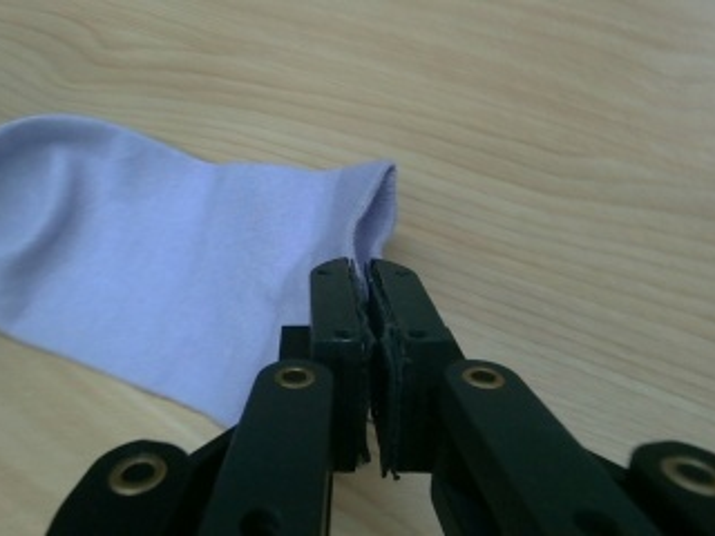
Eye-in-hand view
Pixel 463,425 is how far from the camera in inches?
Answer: I'd estimate 2.5 inches.
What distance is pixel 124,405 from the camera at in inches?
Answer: Roughly 5.6 inches from the viewpoint.
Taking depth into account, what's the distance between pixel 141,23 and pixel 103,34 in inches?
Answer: Around 0.8 inches.
